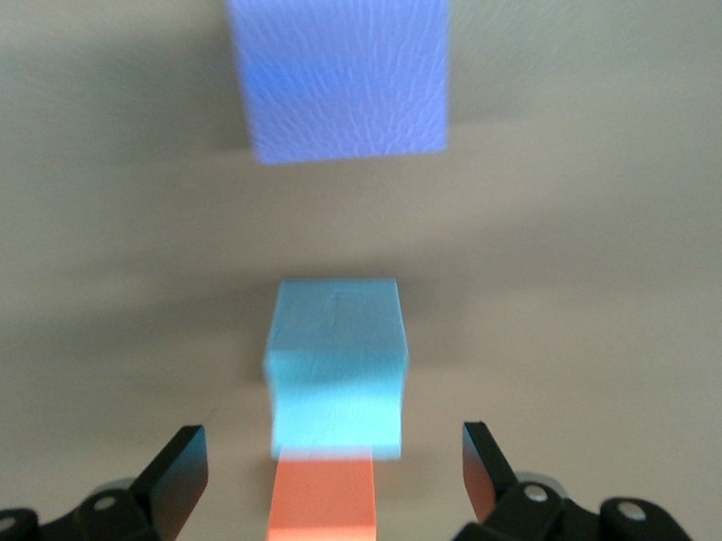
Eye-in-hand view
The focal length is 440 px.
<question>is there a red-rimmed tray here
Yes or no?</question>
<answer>No.</answer>
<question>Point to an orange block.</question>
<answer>(325, 500)</answer>
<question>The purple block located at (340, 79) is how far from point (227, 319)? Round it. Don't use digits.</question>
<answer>Sixteen centimetres.</answer>
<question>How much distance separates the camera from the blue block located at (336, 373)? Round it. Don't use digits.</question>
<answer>Eighteen centimetres.</answer>
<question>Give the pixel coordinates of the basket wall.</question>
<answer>Not in view.</answer>
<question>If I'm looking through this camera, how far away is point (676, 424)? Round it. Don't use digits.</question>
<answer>Twenty-nine centimetres.</answer>
